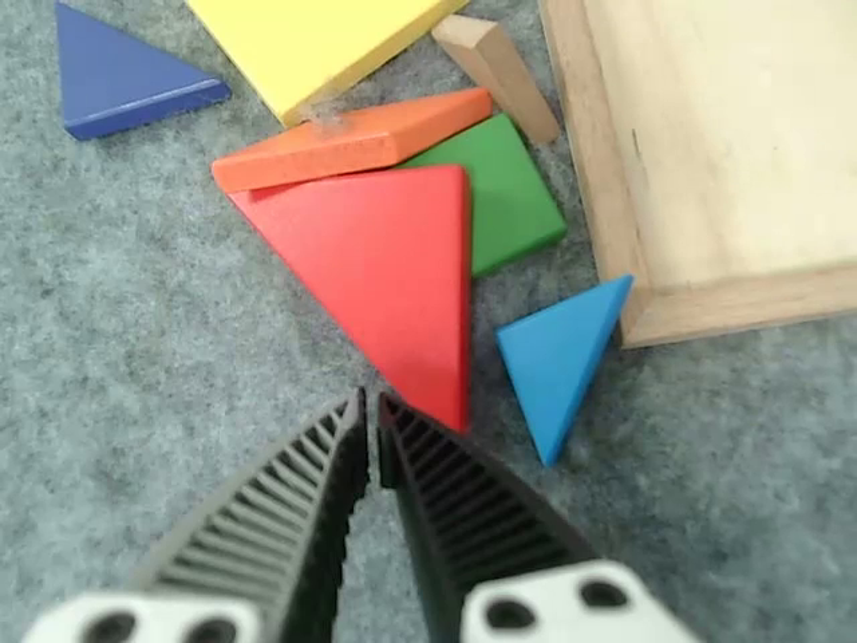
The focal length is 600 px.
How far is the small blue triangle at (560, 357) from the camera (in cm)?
13.5
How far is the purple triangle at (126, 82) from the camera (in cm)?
16.5
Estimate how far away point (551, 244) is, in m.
0.153
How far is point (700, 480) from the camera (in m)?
0.140
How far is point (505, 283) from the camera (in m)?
0.153
